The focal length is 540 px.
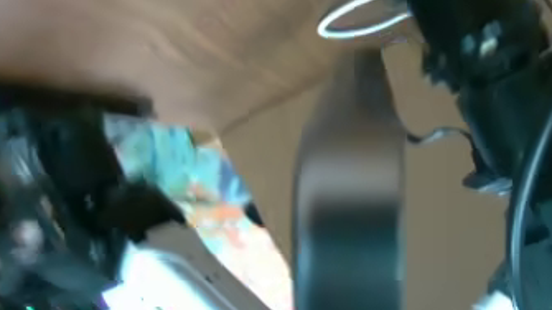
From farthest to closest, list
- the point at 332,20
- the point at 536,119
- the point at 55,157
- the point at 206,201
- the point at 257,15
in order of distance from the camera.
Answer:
the point at 206,201 > the point at 332,20 > the point at 257,15 > the point at 55,157 > the point at 536,119

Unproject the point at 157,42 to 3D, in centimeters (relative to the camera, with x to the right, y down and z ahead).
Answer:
(-10.0, -9.6, 49.4)

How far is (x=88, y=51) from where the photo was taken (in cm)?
45.3

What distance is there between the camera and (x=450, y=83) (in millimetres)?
263

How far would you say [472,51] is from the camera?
0.810ft

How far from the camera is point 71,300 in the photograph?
0.506 meters

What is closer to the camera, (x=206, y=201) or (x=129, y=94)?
(x=129, y=94)

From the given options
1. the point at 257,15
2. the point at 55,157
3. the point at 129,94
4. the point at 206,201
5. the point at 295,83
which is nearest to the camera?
the point at 55,157

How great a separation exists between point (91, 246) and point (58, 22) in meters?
0.189

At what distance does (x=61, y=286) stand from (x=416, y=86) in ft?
2.194

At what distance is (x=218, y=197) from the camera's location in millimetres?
2470

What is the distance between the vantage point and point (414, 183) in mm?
949

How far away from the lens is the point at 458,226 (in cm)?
93.5

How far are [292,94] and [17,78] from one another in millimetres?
593

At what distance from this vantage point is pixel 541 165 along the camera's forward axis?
0.236m

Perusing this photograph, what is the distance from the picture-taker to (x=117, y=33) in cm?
44.3

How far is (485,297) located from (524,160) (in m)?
0.090

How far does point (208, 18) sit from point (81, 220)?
0.206m

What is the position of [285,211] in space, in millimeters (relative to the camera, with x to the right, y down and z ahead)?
(21, 108, 1011)

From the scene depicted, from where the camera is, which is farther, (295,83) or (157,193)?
(295,83)

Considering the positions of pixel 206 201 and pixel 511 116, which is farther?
pixel 206 201

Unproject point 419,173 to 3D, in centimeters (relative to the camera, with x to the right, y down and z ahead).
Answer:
(26.0, 3.4, 94.6)

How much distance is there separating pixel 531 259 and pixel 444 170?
2.373ft
